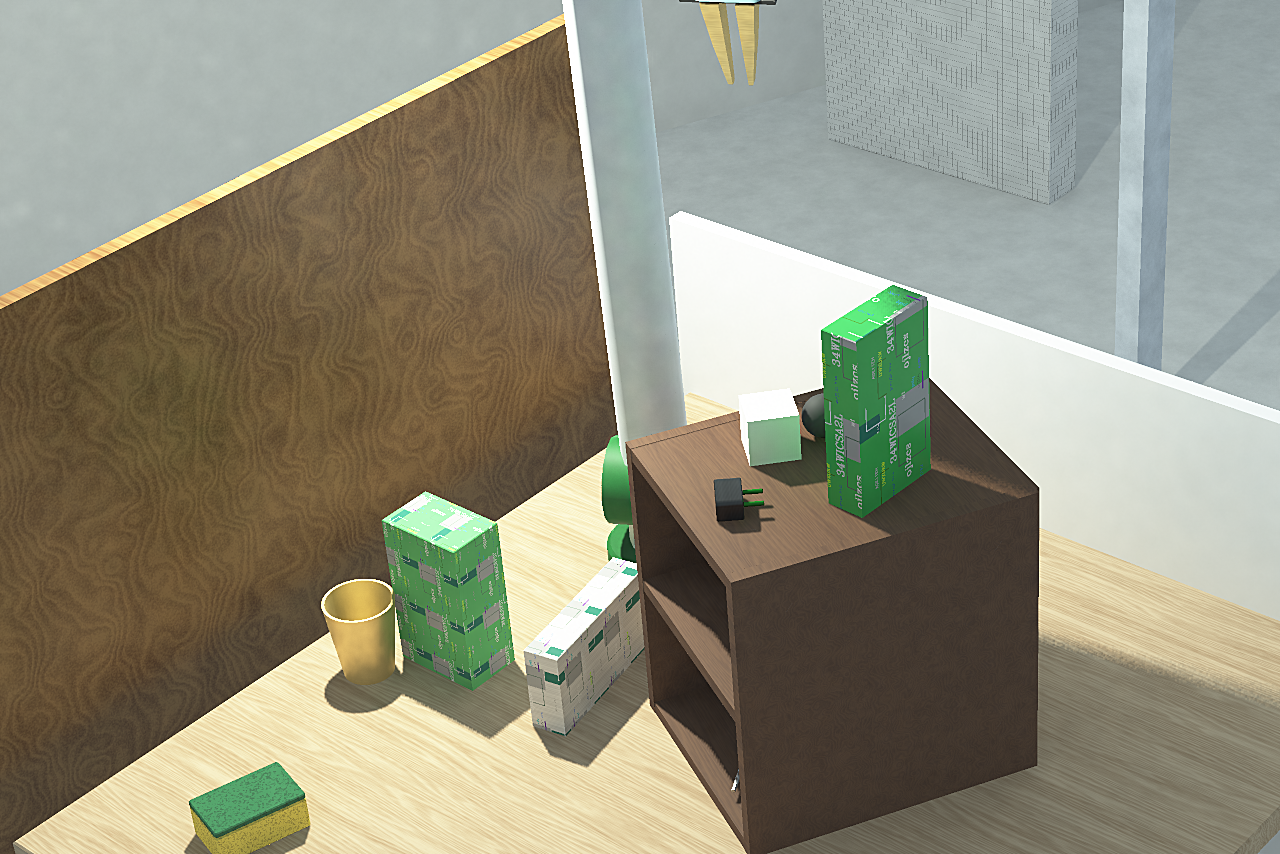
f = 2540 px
The real-world distance between the block at column 770, row 427 and the spot at column 11, row 677 is approximately 0.77 meters.
Between the spot at column 598, row 522 and the sponge at column 250, row 811, the object deeper in the scene is the spot at column 598, row 522.
Seen from the camera, the block at column 770, row 427 lies at a depth of 2.24 meters.
The spot at column 502, row 512 lies at roughly 2.88 meters from the camera.
In camera coordinates, the spot at column 1033, row 738 has a depth of 2.33 meters.
Seen from the camera, the box at column 585, row 648 lies at a depth of 2.43 meters.
